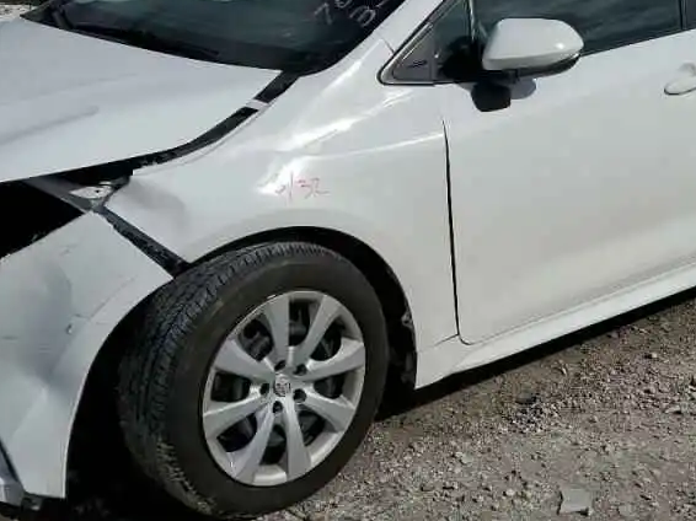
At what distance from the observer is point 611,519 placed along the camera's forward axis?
350cm

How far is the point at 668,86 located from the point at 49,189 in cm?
203

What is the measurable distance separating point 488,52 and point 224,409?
3.99 feet

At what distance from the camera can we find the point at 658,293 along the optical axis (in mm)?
4348

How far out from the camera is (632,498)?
11.8 feet

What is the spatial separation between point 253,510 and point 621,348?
170 cm

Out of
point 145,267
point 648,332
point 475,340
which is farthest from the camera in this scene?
point 648,332

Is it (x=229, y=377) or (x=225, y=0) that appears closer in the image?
(x=229, y=377)

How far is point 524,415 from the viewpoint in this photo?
4094 millimetres

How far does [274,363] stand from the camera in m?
3.39

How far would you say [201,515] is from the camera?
3.40 metres

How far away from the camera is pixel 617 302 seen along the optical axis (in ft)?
13.8

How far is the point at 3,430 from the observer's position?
10.3 ft

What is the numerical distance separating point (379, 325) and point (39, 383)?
92 cm

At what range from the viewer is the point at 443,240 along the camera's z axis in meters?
3.66

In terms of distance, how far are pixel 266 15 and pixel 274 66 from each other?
382 mm

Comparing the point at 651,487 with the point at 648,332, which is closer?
the point at 651,487

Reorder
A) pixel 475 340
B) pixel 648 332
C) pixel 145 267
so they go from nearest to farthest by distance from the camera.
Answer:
pixel 145 267 → pixel 475 340 → pixel 648 332

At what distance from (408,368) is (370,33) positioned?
0.95 metres

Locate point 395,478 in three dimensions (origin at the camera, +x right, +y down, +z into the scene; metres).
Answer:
(0.13, 0.61, 3.72)

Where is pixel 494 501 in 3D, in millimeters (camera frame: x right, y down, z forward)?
(399, 652, 3595)

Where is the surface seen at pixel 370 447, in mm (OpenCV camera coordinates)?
(68, 549, 3900)
